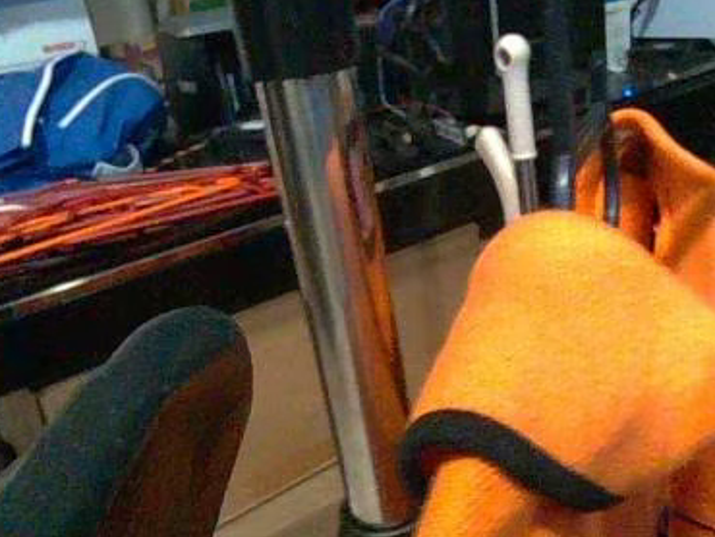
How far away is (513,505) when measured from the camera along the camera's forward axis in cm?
12.2

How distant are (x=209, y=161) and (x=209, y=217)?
0.17m

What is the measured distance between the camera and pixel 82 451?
2.64 inches

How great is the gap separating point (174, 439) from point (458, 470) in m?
0.06

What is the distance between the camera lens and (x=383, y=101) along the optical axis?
0.92 metres

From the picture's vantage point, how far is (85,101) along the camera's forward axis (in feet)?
2.99

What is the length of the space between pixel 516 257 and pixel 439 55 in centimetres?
74.6

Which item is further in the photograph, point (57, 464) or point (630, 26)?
point (630, 26)

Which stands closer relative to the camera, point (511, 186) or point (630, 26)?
point (511, 186)

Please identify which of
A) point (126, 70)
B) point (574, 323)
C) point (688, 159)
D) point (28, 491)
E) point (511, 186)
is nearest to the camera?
point (28, 491)

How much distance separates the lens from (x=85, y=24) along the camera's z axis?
1.16m

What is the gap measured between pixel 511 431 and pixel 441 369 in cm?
1.9

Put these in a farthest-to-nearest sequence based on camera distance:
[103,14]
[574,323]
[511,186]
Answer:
[103,14], [511,186], [574,323]

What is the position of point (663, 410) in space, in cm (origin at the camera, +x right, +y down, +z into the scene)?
(5.3, 2.4, 13.1)

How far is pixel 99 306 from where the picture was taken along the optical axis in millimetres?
644

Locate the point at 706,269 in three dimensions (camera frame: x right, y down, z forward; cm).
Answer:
(11.1, 0.0, 24.3)

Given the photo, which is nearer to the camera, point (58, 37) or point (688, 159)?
point (688, 159)

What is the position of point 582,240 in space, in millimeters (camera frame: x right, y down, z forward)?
(40, -5, 136)

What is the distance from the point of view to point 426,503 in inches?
4.95

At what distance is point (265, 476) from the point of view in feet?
2.64

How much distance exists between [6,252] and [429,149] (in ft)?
1.31

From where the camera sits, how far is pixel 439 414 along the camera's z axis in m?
0.12

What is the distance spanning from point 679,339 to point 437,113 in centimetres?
74.8
